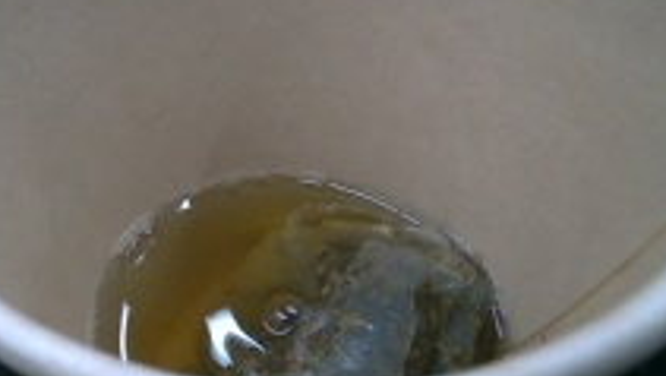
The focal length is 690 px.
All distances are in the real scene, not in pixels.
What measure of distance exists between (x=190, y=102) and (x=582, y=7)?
55mm

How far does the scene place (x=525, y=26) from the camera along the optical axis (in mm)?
89

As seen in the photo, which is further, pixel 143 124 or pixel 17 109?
pixel 143 124

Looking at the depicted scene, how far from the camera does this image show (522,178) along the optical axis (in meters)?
0.10

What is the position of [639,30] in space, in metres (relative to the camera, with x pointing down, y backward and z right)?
(-0.016, -0.076, 0.031)

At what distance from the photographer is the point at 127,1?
3.40 inches

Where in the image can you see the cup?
(323, 197)

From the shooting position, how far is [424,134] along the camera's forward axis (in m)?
0.11

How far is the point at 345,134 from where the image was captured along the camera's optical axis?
119 millimetres

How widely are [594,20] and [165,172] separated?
0.07 m

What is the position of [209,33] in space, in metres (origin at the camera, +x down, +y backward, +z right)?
(-0.022, -0.097, -0.018)

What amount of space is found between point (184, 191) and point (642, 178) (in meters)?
0.07

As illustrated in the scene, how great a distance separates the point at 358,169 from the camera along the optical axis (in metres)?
0.12

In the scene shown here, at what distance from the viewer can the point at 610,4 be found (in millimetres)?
79

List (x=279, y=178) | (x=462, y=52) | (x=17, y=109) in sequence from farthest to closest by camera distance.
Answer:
1. (x=279, y=178)
2. (x=462, y=52)
3. (x=17, y=109)

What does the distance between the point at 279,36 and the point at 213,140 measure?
0.02 m

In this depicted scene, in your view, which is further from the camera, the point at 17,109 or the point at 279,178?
the point at 279,178

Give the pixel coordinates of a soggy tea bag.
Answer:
(336, 308)

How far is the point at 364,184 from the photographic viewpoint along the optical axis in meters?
0.13
